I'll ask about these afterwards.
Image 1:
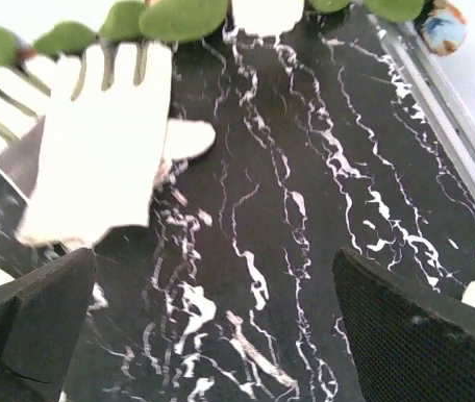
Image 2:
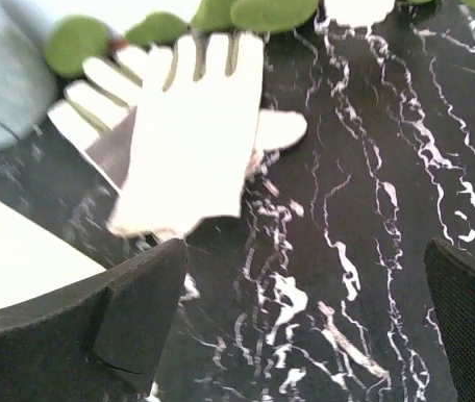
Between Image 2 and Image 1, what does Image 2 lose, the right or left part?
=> right
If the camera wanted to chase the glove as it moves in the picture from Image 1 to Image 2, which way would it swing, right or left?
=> right
